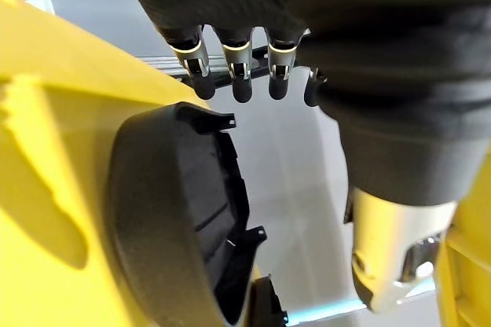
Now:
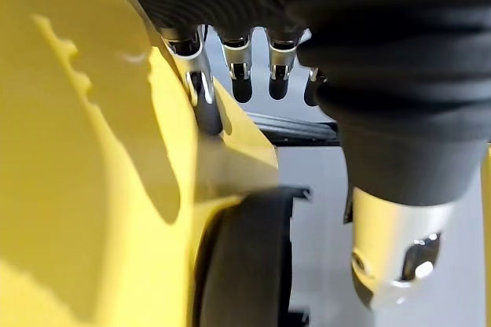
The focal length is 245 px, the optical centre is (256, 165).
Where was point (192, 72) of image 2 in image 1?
moved
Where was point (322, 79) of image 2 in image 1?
on the gripper
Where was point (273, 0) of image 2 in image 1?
on the gripper
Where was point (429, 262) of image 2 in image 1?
on the gripper
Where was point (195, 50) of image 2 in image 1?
on the gripper
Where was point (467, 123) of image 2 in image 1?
on the gripper
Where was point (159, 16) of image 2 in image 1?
on the gripper
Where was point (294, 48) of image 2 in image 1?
on the gripper
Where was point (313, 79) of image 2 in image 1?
on the gripper
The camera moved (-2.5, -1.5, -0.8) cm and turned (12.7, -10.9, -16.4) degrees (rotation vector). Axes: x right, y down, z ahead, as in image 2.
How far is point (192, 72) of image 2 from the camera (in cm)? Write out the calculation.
Match in image 1: it moved, so can't triangulate
Depth ≈ 12.5 cm
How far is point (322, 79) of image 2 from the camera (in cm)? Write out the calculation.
Match in image 1: it moves with the camera, so can't triangulate
Depth ≈ 15.5 cm
